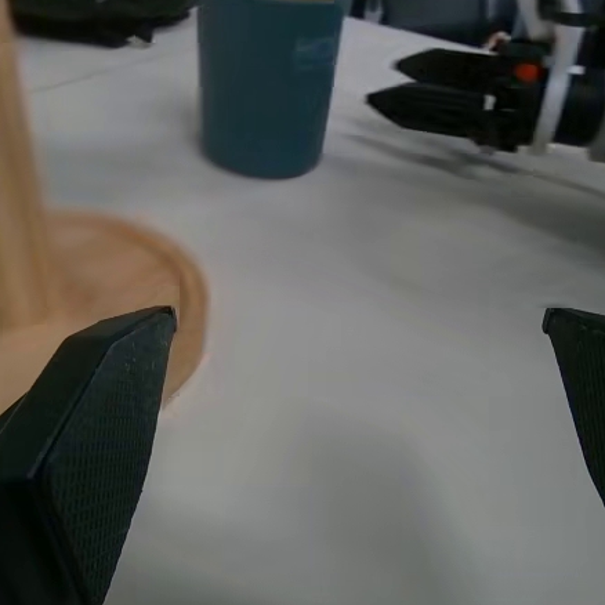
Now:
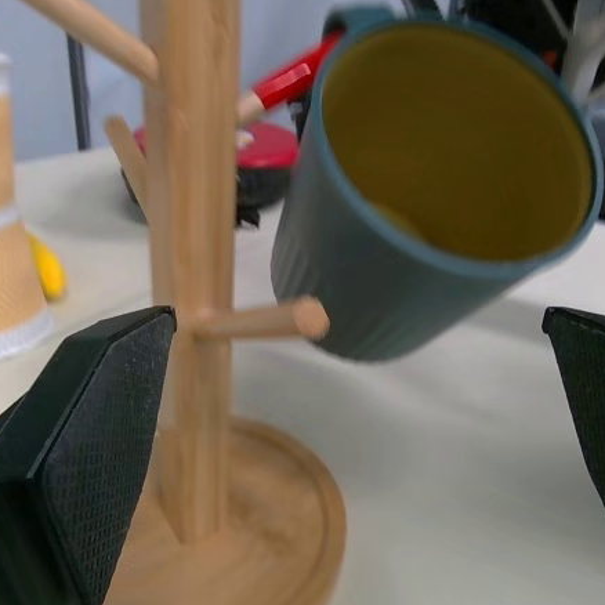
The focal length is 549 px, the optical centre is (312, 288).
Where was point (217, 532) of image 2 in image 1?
[49, 319]
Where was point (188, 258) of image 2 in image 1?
out of view
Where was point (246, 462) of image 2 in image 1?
[96, 253]
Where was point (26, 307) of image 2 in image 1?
out of view
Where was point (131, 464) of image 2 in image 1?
on the gripper
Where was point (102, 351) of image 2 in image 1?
on the gripper
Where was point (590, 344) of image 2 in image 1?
on the gripper
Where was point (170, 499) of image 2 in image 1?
out of view
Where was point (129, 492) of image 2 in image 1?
on the gripper
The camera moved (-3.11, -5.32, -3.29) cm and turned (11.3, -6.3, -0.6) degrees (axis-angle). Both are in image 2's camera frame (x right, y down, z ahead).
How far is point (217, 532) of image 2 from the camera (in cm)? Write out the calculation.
Match in image 1: (49, 319)
Lens distortion: small
Without the rotation = (49, 319) rotated by (-11.3, 6.3, 0.6) degrees = (112, 424)
Parallax in y = 424 − 532 = -108 px
Pixels from centre = 424 − 288 = 136 px
Depth = (focal length × move down − pixels from centre × move ahead) ÷ parallax = (549 × (-5.32) − 136 × (-3.29)) ÷ (-108) = (-2920.68 − (-447.44)) ÷ (-108) = -2473.24 ÷ (-108) = 22.9 cm
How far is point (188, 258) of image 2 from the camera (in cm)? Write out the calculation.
Match in image 1: out of view, so can't triangulate
Depth ≈ 16.7 cm
